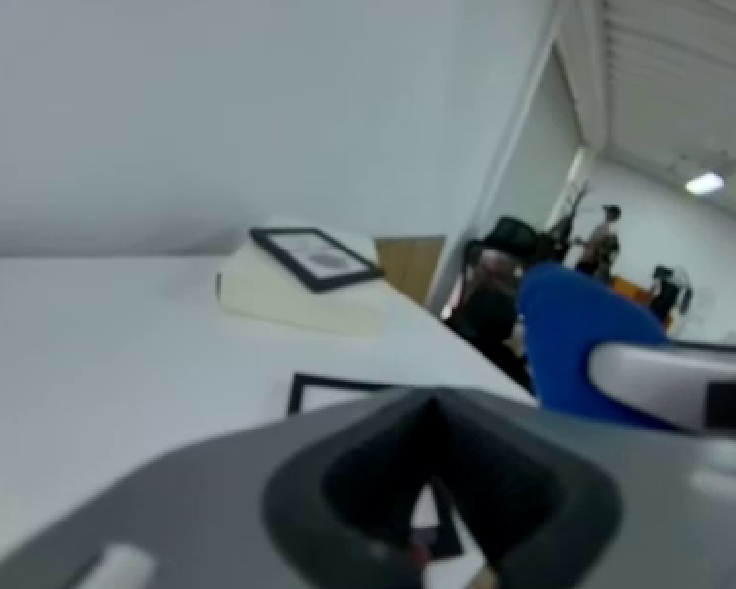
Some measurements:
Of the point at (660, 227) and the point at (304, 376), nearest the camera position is the point at (304, 376).
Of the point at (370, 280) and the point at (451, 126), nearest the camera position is the point at (370, 280).
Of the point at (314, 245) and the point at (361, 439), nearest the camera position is the point at (361, 439).
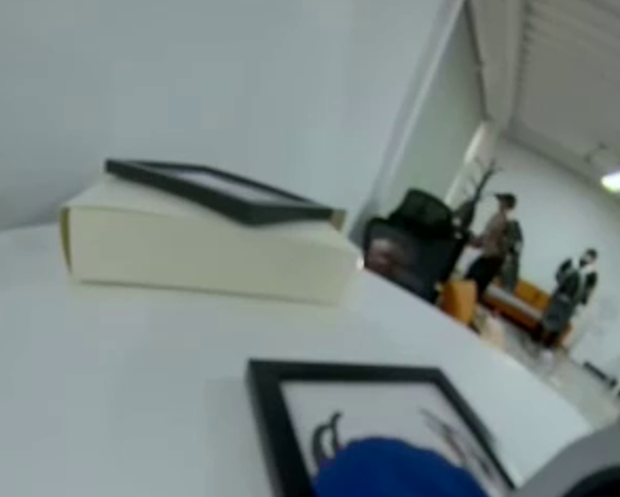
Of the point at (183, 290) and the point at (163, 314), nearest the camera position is the point at (163, 314).
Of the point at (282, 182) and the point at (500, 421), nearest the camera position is the point at (500, 421).
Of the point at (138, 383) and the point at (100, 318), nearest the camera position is the point at (138, 383).
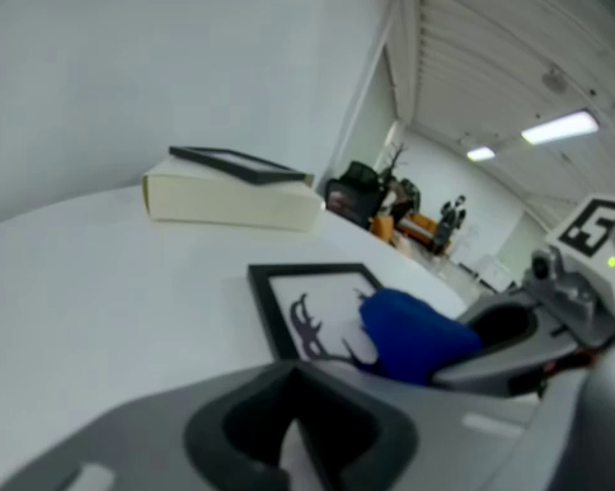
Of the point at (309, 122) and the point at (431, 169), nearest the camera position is the point at (309, 122).
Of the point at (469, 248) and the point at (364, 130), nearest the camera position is the point at (364, 130).
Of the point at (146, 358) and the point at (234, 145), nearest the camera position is the point at (146, 358).
